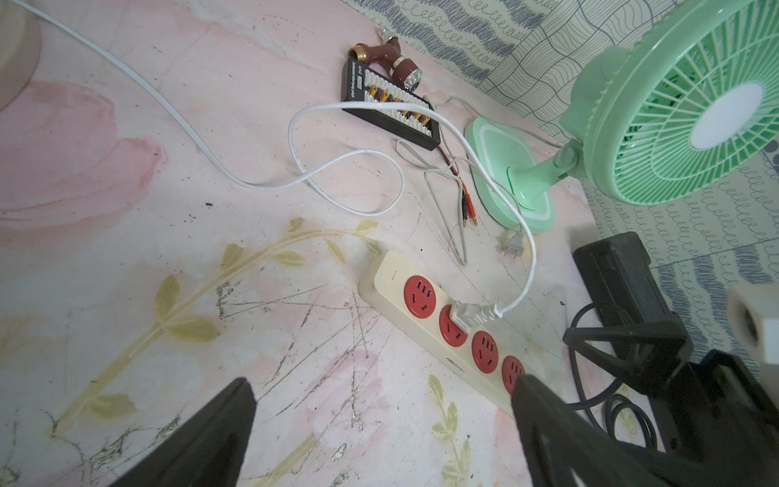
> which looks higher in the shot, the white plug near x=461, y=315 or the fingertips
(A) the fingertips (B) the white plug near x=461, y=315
(B)
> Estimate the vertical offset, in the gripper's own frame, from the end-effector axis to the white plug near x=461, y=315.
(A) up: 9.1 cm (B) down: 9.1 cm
(B)
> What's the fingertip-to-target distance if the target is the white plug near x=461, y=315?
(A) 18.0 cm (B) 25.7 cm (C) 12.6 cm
(A)
